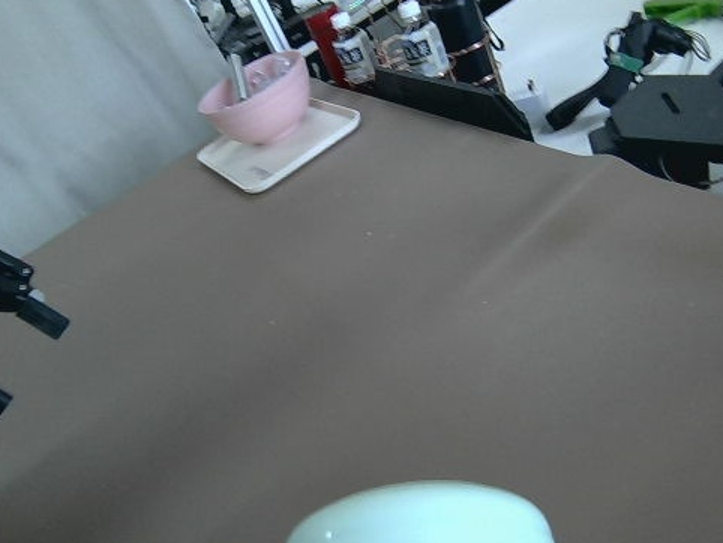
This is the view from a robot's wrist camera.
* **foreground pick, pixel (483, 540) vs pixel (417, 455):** Pixel (483, 540).
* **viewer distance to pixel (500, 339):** 22.8 inches.
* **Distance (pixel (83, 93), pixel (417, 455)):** 62.2 inches.
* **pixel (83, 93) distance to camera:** 70.2 inches.
